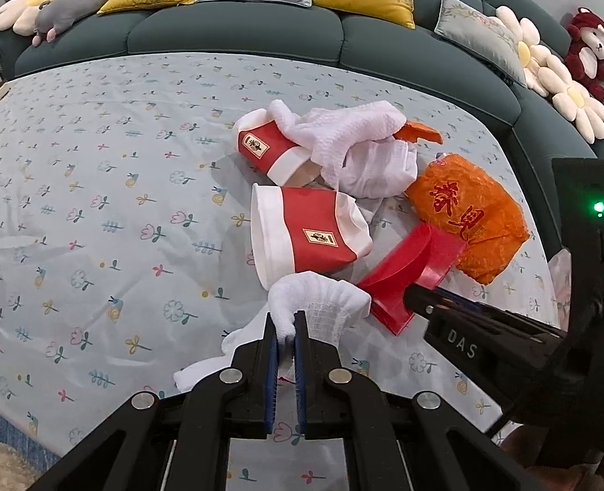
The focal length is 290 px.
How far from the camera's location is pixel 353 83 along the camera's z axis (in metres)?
0.403

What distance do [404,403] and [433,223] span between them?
221 mm

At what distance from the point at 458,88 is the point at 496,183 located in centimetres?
75.3

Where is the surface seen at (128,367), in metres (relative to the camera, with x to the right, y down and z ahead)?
(-0.123, 0.088, 0.165)

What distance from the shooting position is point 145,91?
327 millimetres

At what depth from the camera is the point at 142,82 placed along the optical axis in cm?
33.8

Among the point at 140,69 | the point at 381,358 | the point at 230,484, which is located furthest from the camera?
the point at 140,69

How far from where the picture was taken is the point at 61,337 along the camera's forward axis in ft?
0.524

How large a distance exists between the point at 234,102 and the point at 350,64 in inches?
22.63

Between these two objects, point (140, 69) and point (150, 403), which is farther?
point (140, 69)

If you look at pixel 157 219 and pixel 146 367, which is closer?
pixel 146 367

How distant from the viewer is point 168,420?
0.059 m

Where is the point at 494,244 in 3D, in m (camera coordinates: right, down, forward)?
(0.171, -0.001, 0.214)

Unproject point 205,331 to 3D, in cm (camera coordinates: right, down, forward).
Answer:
(-6.8, 6.2, 19.1)

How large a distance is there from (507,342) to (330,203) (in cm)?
17.1

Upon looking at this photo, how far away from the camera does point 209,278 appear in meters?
0.211

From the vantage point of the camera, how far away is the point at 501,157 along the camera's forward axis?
38.2 cm

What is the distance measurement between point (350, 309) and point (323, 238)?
0.074 metres

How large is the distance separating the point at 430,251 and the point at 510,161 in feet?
3.135

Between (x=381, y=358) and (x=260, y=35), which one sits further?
(x=260, y=35)

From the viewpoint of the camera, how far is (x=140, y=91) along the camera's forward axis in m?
0.325

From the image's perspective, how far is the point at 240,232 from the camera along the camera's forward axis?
0.236 m

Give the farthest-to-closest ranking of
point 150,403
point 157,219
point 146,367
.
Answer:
point 157,219, point 146,367, point 150,403
